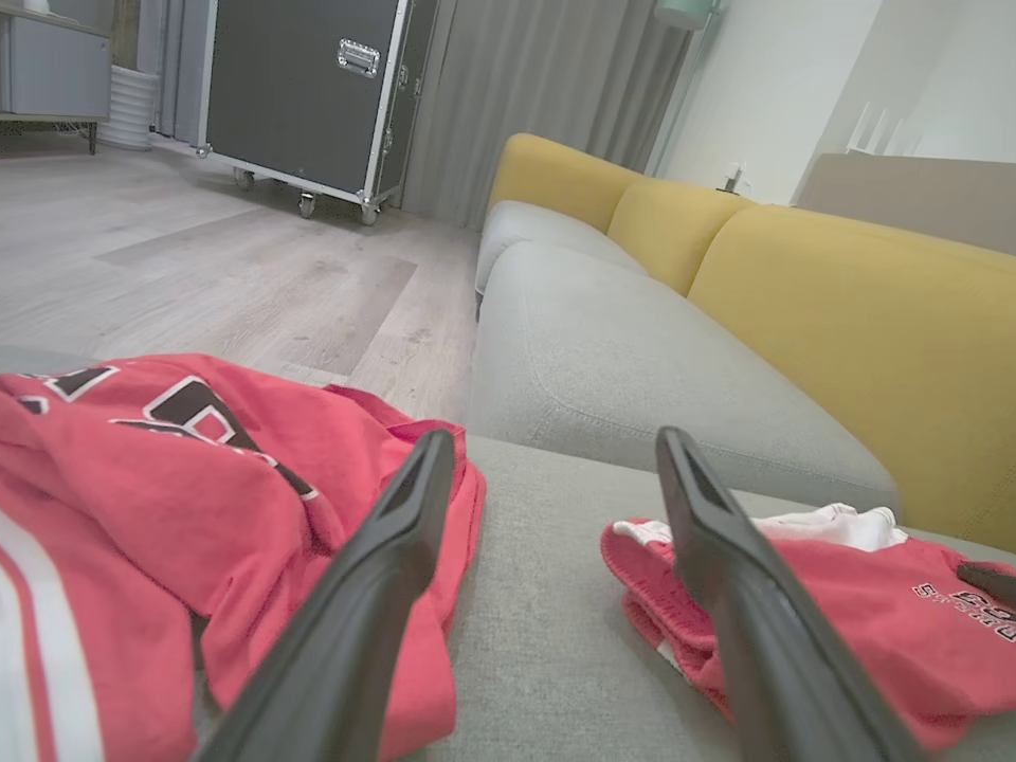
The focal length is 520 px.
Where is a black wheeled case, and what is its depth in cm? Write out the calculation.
Pixel: (307, 96)
Edge pixels: (208, 102), (390, 112)
Size in pixels = √((390 - 208)² + (112 - 102)²) = 182 px
Actual size ≈ 73.0 cm
Depth = focal length × actual size / size in pixels = 520 × 73.0 / 182 = 208.6 cm
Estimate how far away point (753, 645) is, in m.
0.065
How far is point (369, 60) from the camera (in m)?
2.050
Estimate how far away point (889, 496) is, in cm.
68.6
